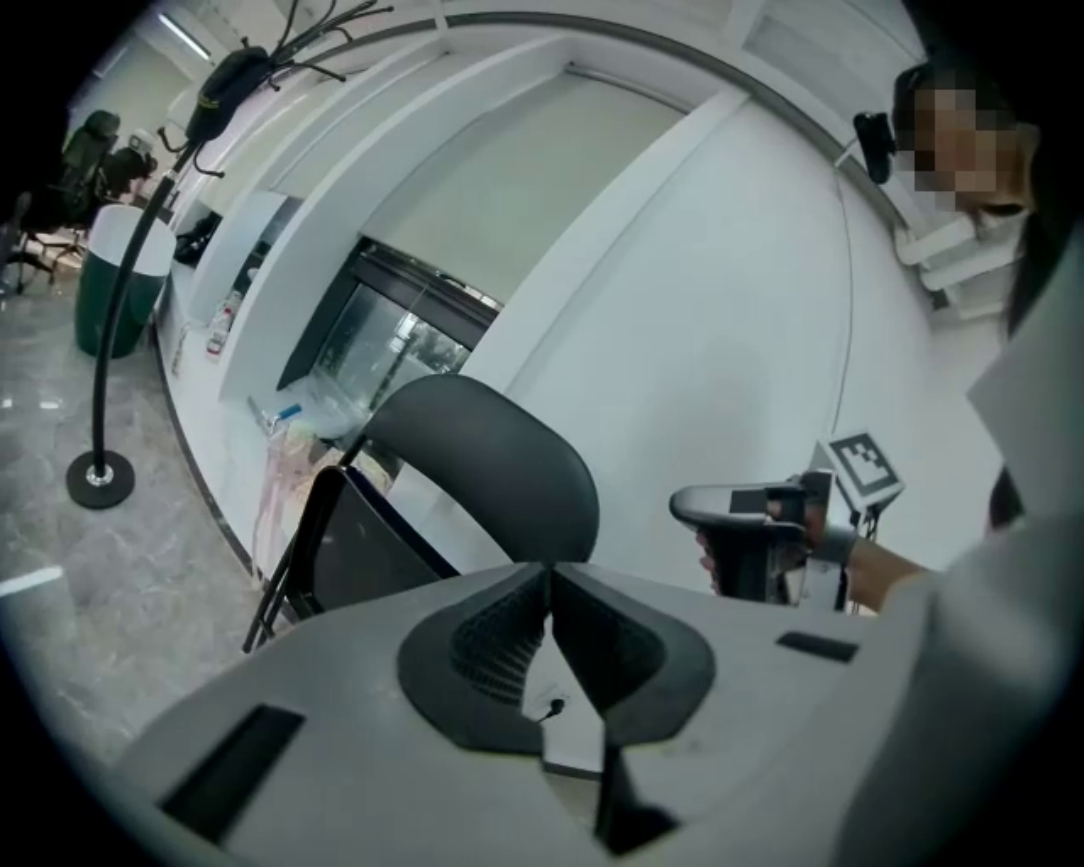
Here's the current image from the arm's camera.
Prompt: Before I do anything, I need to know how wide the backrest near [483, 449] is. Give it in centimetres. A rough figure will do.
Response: Maybe 18 centimetres.

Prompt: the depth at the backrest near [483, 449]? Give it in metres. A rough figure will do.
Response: Close to 0.40 metres.

